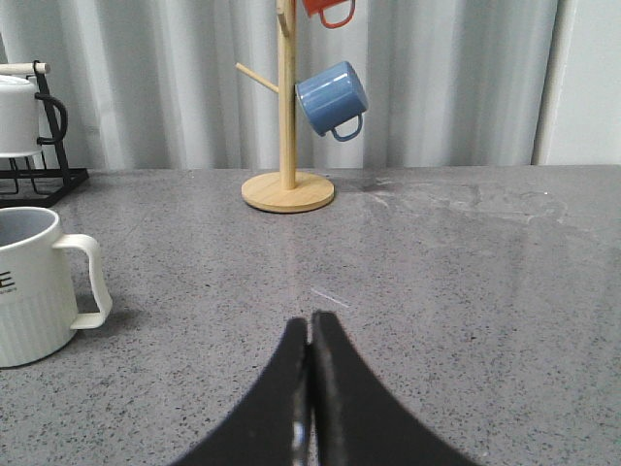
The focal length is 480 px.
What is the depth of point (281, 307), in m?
0.410
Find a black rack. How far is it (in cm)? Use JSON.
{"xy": [49, 184], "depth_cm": 70.3}
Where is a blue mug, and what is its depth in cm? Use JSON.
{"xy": [333, 97], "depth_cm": 55.0}
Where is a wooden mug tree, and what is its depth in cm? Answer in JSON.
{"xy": [285, 191], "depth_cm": 63.3}
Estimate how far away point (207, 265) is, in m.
0.479
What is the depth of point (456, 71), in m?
0.718
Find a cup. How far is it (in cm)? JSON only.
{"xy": [40, 317], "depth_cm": 34.4}
